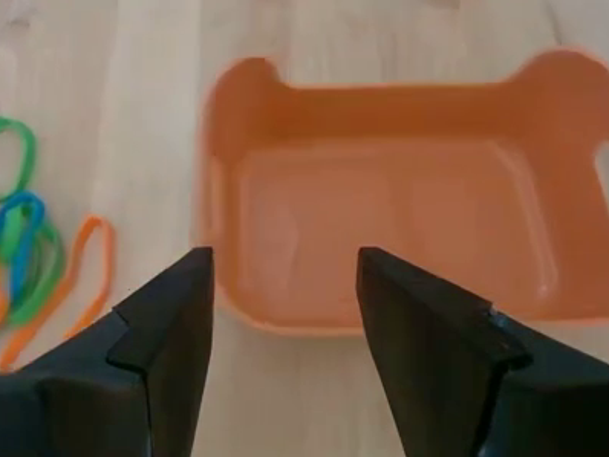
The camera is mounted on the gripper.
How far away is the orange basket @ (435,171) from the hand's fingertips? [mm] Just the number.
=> 141
